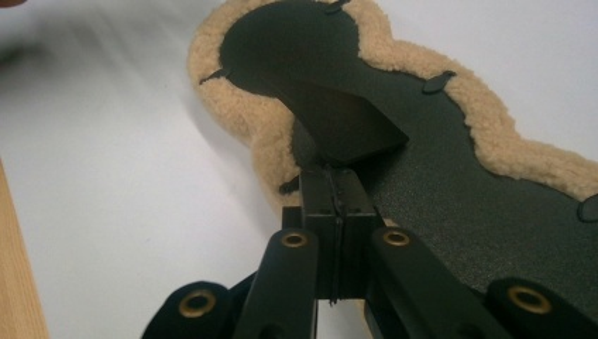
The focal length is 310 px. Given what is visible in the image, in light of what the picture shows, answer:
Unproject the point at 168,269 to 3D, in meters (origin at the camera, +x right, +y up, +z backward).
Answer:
(-0.068, -0.052, -0.159)

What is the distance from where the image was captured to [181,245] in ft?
0.54

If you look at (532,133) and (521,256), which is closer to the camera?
(521,256)

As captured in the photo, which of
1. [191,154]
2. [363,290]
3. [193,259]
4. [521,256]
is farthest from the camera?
[191,154]

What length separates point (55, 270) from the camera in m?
0.16

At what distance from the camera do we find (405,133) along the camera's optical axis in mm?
153

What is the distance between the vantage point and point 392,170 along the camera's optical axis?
0.451 feet

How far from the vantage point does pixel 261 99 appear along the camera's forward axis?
0.554ft

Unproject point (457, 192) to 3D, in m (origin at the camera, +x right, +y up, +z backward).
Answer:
(0.071, -0.011, -0.136)

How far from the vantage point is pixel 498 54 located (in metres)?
0.21

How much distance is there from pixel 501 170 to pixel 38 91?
1.003 feet

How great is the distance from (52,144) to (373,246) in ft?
0.75

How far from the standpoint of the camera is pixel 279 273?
0.06m

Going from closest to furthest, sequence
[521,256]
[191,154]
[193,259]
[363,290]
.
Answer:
[363,290], [521,256], [193,259], [191,154]

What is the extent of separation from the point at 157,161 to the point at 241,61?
3.20 inches

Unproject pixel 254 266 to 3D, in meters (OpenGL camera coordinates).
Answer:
(-0.022, -0.049, -0.156)

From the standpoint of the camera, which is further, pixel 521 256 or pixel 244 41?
pixel 244 41

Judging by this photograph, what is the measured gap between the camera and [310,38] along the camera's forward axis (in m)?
0.19

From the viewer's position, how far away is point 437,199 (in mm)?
136

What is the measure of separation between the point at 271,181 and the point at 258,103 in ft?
0.16

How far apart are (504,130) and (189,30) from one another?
0.23 meters

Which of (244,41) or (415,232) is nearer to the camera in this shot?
(415,232)

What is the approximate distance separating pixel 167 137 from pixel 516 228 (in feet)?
0.64
